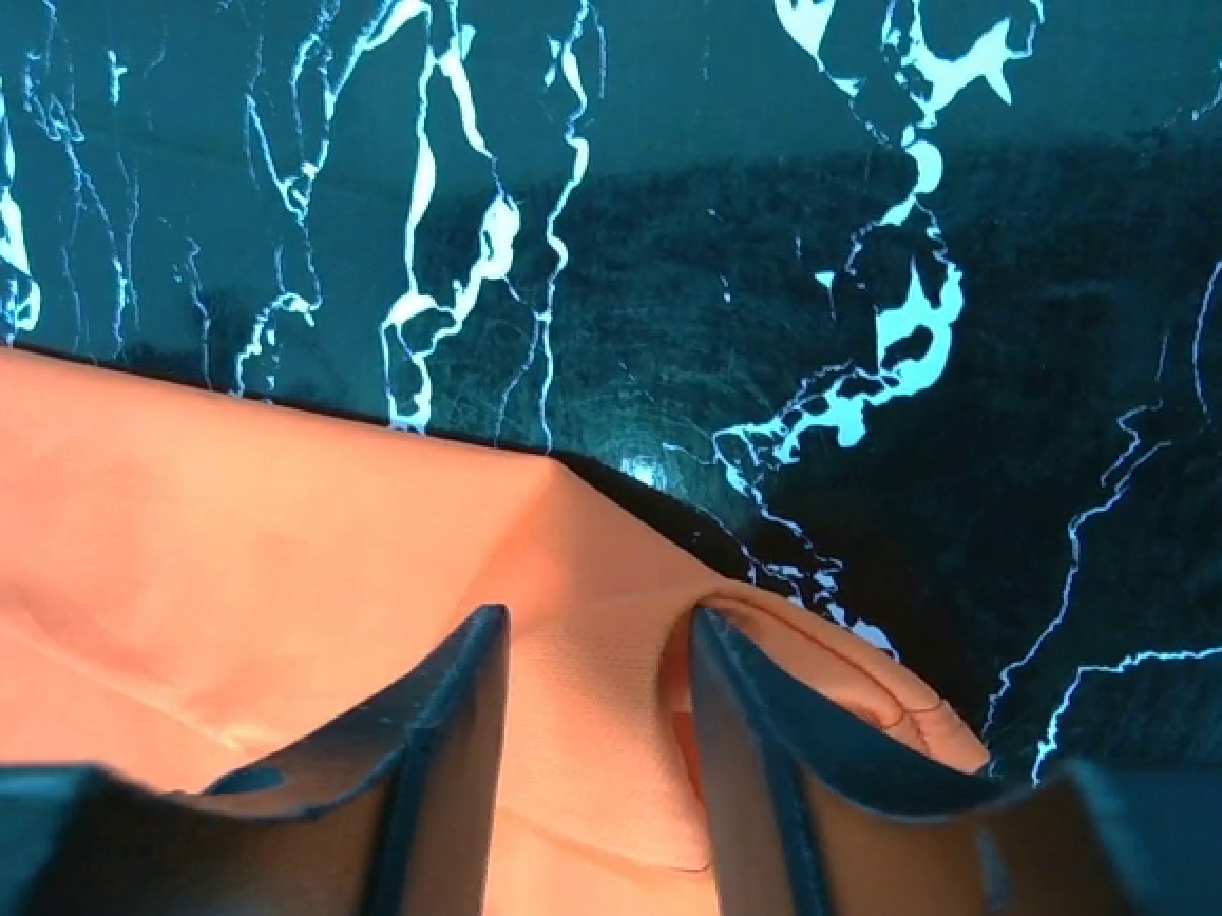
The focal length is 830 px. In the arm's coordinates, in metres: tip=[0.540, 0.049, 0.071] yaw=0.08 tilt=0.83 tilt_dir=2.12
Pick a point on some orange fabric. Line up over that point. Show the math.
Orange fabric: pixel (178, 575)
Where the gripper would land: (652, 592)
Gap right in the image ≈ -0.193 m
Gap up in the image ≈ -0.020 m (measured parallel to the ground, though from here the point appears above the landing spot)
Image right, in the arm's axes = (cos(yaw), sin(yaw)) = (cos(0.08), sin(0.08)) = (0.997, 0.080)
Image up, in the arm's axes = (-sin(yaw), cos(yaw)) = (-0.080, 0.997)
Move = gap right · image right + gap up · image up = -0.193 · (0.997, 0.080) + (-0.020) · (-0.080, 0.997) = (-0.191, -0.035) m
Target = tip + move = (0.540, 0.049) + (-0.191, -0.035) = (0.349, 0.014) m
Distance to move = √((-0.191)² + (-0.035)²) = 0.194 m
Lined up before the move (within 0.02 m)? 0.194 ≥ 0.02, so no
